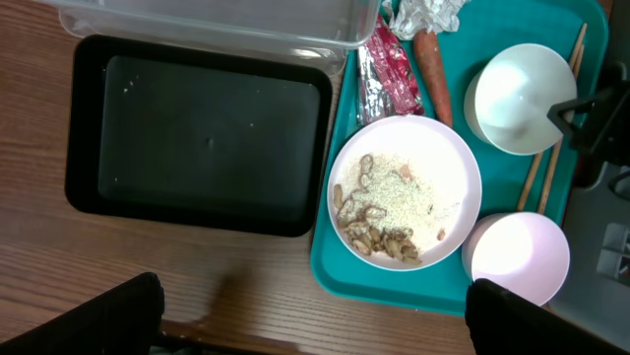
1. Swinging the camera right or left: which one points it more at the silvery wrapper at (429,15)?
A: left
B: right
B: right
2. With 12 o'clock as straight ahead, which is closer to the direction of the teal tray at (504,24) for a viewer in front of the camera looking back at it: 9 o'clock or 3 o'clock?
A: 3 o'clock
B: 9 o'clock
B: 9 o'clock
